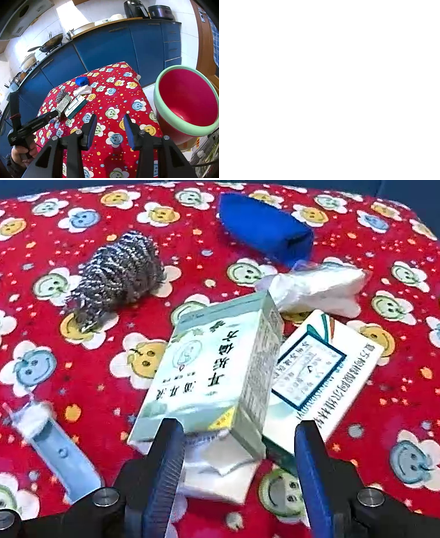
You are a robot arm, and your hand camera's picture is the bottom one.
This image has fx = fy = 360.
Which would the camera see as farther away: the flat white-and-teal medicine box at x=322, y=376 or the pale green carton at x=212, y=370? Use a full sentence.

Checking the flat white-and-teal medicine box at x=322, y=376 against the pale green carton at x=212, y=370, the farther from the camera turns out to be the flat white-and-teal medicine box.

Find the distance between the flat white-and-teal medicine box at x=322, y=376 and the spot at x=373, y=221. [metres] Use a full sentence.

The spot at x=373, y=221 lies at a distance from the flat white-and-teal medicine box at x=322, y=376 of about 0.243 meters.

please estimate depth for the blue cloth pouch at x=266, y=227
[metres] Use a full sentence.

In camera coordinates, the blue cloth pouch at x=266, y=227 has a depth of 0.250 meters.

Can you tell me whether the steel wool scrubber at x=119, y=278 or the spot at x=340, y=469 is closer to the camera? Use a full sentence.

Looking at the steel wool scrubber at x=119, y=278 and the spot at x=340, y=469, what sits nearer the lens is the spot at x=340, y=469.

